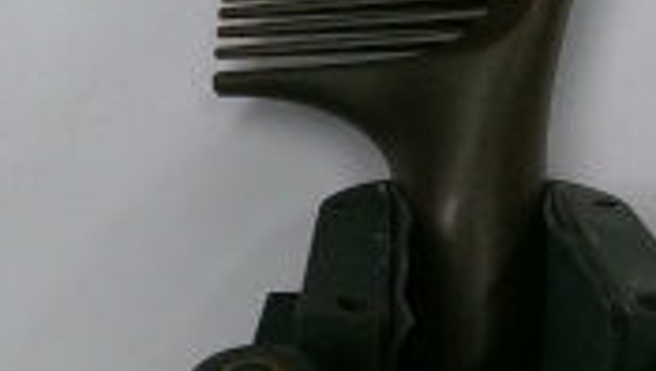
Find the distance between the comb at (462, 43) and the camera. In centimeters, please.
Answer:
About 8.9cm
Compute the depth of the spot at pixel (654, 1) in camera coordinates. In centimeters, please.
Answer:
About 10.2cm
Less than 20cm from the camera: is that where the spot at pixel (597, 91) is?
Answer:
Yes
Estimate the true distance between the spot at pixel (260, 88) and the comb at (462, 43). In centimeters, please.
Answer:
About 2.6cm
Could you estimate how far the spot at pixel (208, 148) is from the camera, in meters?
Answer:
About 0.121m
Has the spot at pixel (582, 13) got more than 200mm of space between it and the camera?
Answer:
No
